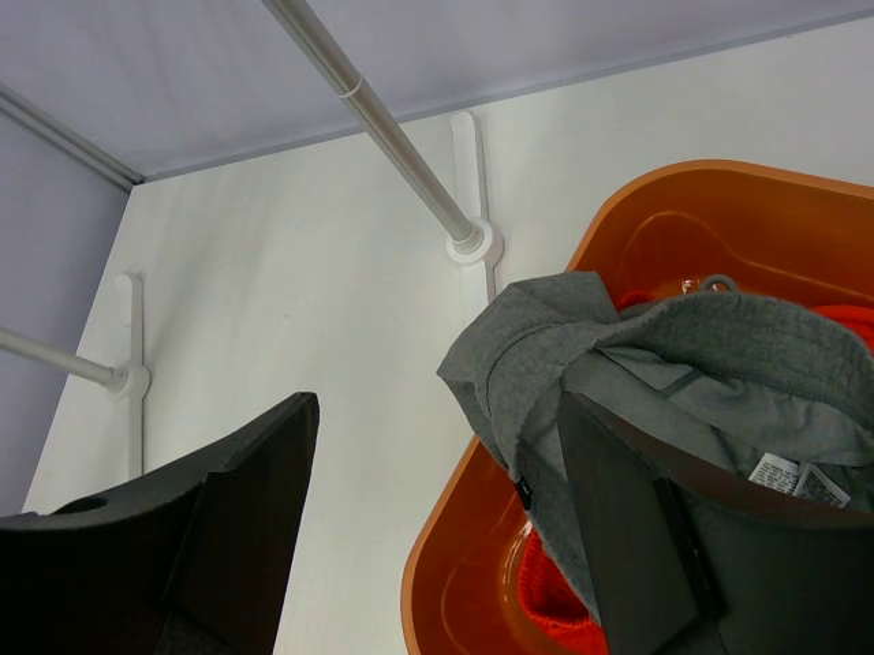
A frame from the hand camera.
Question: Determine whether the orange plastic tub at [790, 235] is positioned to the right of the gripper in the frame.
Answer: yes

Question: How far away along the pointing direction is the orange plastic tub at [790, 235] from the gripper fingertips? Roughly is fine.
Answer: 21 cm

